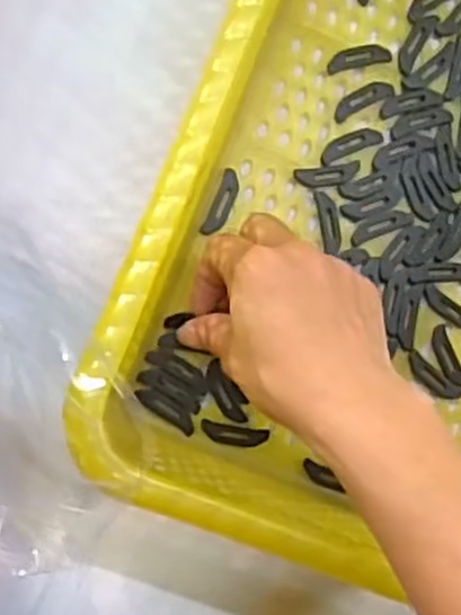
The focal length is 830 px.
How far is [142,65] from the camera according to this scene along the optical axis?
430 millimetres

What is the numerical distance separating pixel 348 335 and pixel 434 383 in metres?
0.124

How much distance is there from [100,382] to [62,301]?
96mm

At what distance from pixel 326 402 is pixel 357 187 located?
16.3cm

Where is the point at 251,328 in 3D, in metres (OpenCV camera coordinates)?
(0.009, 0.009, 0.344)

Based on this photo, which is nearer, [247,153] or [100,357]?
[100,357]

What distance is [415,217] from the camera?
0.450m

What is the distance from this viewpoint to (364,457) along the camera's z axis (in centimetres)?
30.7

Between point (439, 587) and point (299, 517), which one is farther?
point (299, 517)

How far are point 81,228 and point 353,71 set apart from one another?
16.5 cm

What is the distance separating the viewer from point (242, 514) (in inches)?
13.26

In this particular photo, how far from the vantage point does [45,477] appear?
407 mm

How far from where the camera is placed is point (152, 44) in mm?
431

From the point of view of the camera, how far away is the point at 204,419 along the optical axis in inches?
16.68

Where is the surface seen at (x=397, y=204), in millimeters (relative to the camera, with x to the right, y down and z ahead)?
(88, -54, 448)

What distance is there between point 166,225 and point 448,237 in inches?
7.20

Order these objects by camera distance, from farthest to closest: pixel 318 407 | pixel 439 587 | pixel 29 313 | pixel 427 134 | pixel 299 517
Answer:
pixel 427 134
pixel 29 313
pixel 299 517
pixel 318 407
pixel 439 587

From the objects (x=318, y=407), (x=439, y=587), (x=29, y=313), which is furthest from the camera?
(x=29, y=313)

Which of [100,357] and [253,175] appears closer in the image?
[100,357]

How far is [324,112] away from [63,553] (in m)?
0.263

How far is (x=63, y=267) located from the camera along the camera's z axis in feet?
1.364

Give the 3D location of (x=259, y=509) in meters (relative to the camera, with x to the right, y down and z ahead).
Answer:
(0.012, 0.085, 0.347)

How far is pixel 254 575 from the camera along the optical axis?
0.425m
